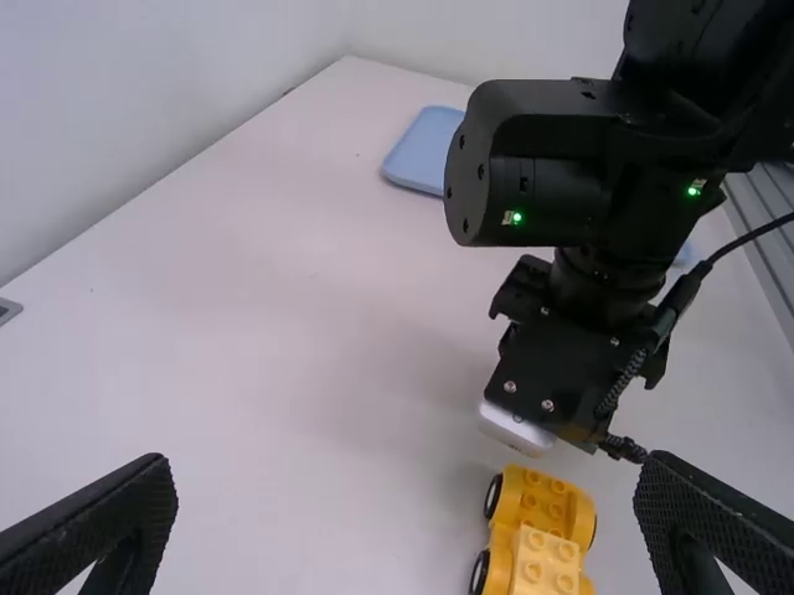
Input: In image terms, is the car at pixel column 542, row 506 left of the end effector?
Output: No.
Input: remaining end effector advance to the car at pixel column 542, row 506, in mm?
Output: 135 millimeters.
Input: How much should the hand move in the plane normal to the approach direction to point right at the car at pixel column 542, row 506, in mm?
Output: Right: 80 millimeters, down: 164 millimeters.
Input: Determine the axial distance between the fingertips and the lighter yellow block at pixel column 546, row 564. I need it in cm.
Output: 9.1 centimeters.
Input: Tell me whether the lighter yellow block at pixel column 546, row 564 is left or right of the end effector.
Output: Right.
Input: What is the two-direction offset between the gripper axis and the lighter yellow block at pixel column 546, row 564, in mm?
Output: Right: 70 millimeters, down: 155 millimeters.
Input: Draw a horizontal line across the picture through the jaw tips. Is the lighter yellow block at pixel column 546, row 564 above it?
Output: No.
